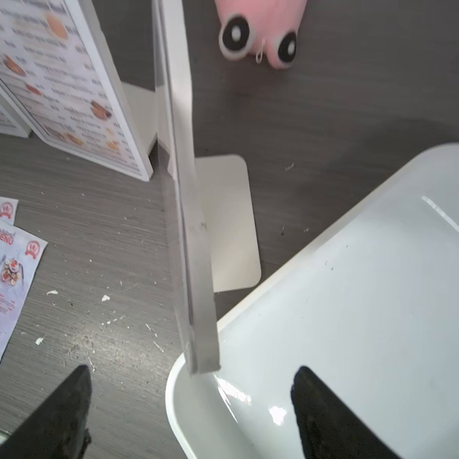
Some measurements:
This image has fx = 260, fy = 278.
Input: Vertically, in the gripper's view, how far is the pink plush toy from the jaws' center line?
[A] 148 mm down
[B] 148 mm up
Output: B
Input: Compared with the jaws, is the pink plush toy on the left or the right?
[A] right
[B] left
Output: A
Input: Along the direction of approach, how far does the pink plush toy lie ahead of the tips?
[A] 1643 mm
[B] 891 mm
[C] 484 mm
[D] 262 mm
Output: D
